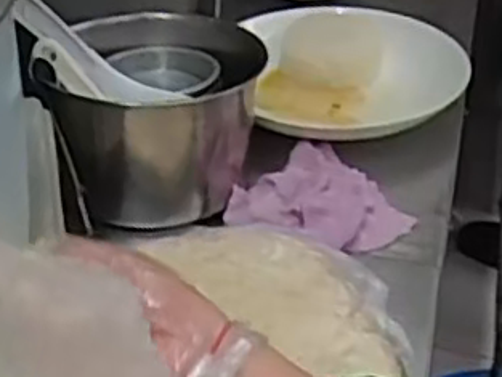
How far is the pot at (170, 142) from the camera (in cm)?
82.5
